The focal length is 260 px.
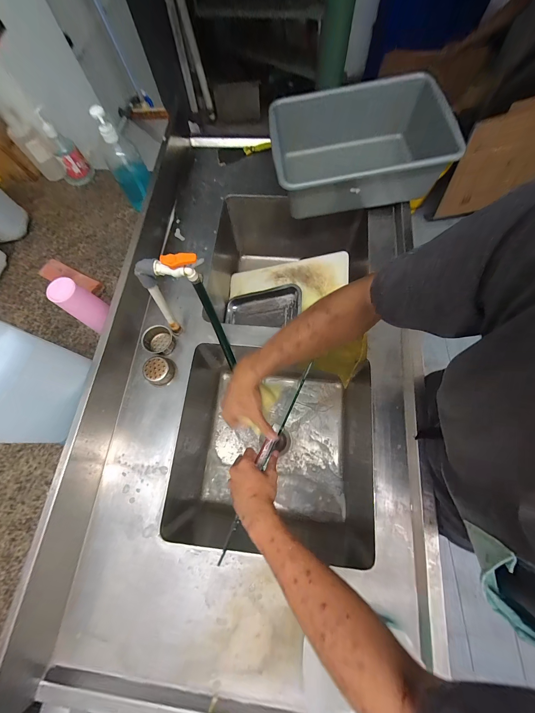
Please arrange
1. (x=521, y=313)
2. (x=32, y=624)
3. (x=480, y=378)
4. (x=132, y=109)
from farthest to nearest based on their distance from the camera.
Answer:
(x=132, y=109) > (x=32, y=624) > (x=480, y=378) > (x=521, y=313)

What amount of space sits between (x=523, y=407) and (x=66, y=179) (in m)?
1.250

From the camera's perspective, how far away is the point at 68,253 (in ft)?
2.508

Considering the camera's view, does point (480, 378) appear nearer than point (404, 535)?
Yes

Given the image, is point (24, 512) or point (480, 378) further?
point (24, 512)

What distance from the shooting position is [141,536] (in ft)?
1.815

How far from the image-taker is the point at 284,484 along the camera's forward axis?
0.836 metres

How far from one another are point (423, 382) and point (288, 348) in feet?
1.355

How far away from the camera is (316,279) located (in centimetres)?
83.4

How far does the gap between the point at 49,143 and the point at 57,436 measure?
887 mm

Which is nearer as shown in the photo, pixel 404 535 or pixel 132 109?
pixel 404 535

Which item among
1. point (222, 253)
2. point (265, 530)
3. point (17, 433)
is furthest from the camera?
point (222, 253)

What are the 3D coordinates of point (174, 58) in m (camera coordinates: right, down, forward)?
(-0.678, -2.185, 1.891)

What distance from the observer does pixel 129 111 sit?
1435mm

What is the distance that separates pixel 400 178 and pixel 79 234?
0.925m

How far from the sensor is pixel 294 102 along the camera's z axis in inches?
29.69

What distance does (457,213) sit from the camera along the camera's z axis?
156.7 cm

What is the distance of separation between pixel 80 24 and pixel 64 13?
0.190ft

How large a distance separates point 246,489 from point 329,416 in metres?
0.527

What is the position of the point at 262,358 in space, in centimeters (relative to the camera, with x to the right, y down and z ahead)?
(-0.8, 0.3, 41.7)

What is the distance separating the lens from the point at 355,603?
31.0cm

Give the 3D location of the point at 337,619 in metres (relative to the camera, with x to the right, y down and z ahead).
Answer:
(0.080, 0.301, 0.295)

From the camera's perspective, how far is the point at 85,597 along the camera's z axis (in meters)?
0.529
